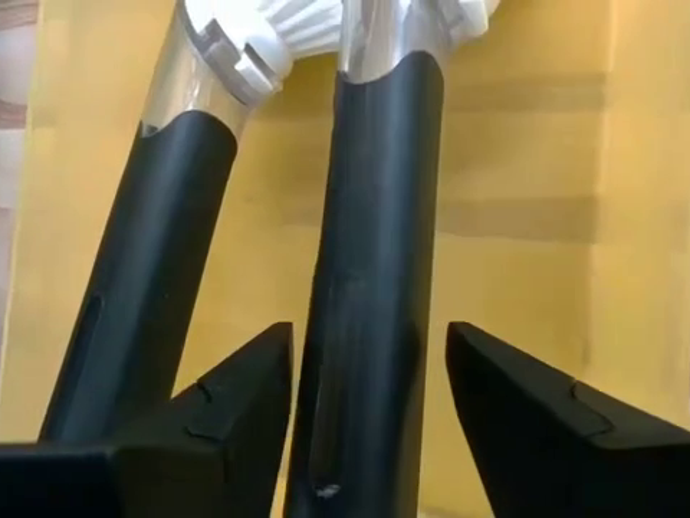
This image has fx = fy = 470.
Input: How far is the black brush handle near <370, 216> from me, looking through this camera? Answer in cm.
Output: 11
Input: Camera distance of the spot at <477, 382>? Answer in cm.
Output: 9
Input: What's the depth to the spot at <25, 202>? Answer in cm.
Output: 25
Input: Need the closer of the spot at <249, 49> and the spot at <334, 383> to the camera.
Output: spot at <334, 383>
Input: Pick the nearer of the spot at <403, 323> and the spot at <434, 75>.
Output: spot at <403, 323>
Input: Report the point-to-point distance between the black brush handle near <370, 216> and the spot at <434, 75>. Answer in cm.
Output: 5
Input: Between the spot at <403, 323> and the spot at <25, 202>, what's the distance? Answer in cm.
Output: 24
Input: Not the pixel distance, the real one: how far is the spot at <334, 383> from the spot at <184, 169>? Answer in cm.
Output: 8
